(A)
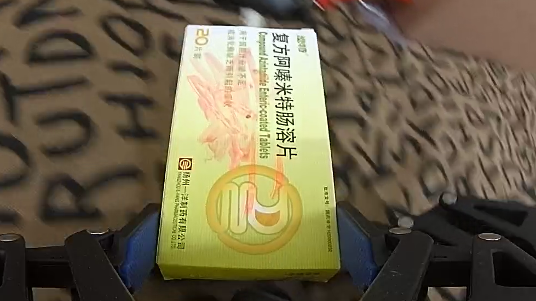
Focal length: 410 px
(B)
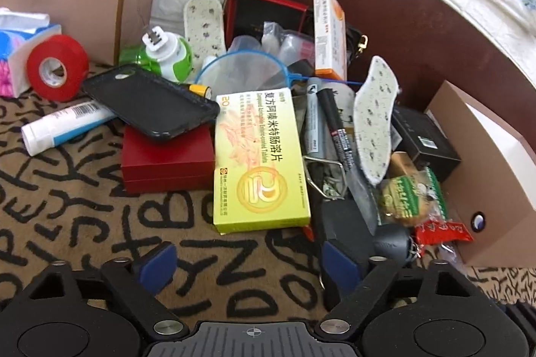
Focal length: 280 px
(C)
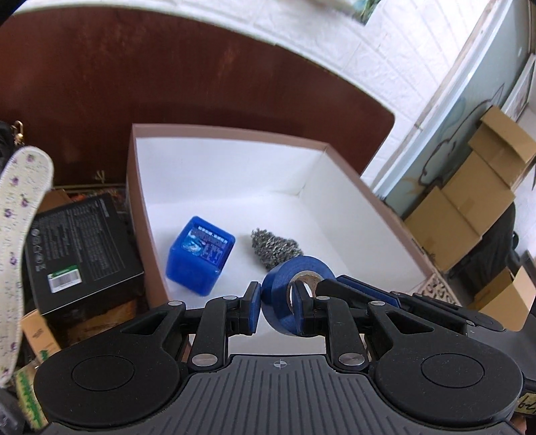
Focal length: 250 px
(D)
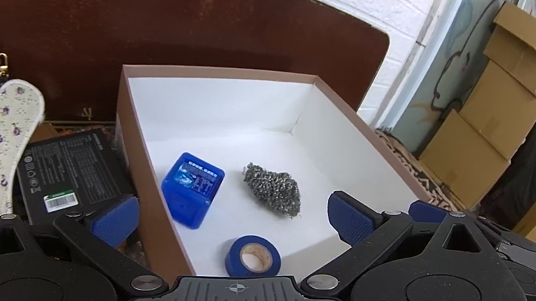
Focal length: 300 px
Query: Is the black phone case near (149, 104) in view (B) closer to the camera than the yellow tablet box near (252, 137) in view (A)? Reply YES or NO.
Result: NO
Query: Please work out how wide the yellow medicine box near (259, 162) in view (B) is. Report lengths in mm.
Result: 66 mm
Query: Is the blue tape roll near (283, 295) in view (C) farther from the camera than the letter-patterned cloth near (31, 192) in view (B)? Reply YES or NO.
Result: NO
